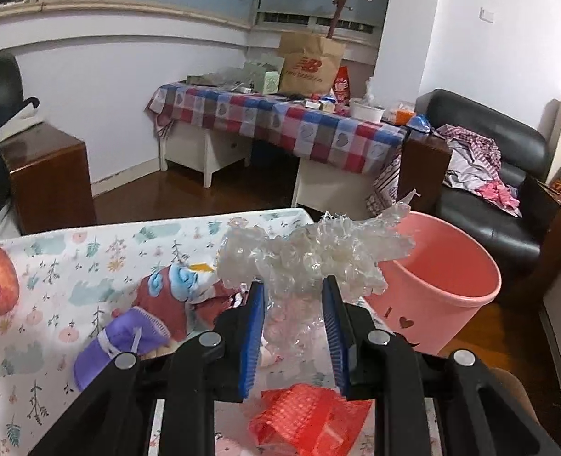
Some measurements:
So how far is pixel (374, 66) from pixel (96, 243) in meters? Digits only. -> 1.765
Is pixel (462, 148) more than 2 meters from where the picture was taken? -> nope
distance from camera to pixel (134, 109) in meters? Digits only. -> 1.276
